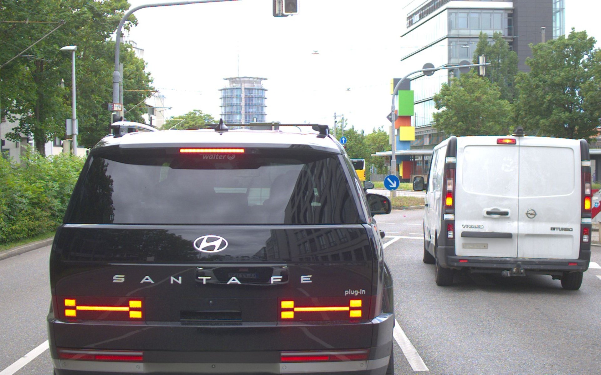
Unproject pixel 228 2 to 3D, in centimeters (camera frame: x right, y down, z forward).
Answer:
(-187, -481, 2865)

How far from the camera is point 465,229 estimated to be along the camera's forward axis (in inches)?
512

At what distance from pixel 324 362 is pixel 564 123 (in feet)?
209

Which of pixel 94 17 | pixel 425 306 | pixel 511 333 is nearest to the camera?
pixel 511 333

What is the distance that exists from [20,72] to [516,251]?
3500 centimetres

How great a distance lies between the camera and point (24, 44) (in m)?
42.6

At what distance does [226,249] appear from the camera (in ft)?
16.6

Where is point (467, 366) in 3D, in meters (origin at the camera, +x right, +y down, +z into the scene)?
(1.33, 1.43, 8.41)

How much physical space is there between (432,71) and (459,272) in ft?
117

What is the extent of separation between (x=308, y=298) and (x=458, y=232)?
26.5 feet

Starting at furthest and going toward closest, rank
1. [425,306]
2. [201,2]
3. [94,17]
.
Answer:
[94,17] → [201,2] → [425,306]

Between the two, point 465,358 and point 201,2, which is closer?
point 465,358

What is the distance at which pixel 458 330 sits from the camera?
10.4m

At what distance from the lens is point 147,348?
5209 millimetres

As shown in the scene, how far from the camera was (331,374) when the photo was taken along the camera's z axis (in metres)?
5.19

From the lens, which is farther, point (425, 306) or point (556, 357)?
point (425, 306)

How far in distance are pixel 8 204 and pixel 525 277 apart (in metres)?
10.1

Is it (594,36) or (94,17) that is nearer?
(94,17)

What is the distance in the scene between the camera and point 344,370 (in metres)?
5.26

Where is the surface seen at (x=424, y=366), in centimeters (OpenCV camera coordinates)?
(97, 141, 828)

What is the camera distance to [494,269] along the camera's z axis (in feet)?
42.4

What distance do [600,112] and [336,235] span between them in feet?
203

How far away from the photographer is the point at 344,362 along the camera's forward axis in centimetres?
519
